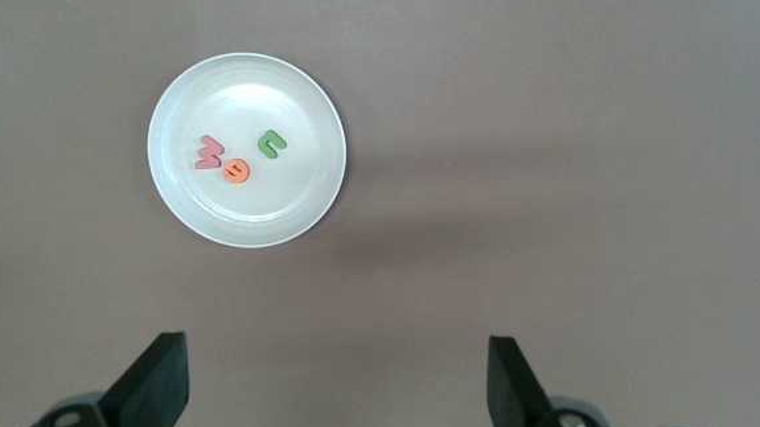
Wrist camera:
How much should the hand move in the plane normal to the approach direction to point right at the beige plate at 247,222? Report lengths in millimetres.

left 122, then down 50

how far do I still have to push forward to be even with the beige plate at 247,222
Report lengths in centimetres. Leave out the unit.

37.7

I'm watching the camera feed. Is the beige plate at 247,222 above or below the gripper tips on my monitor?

above

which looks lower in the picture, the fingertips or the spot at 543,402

the spot at 543,402

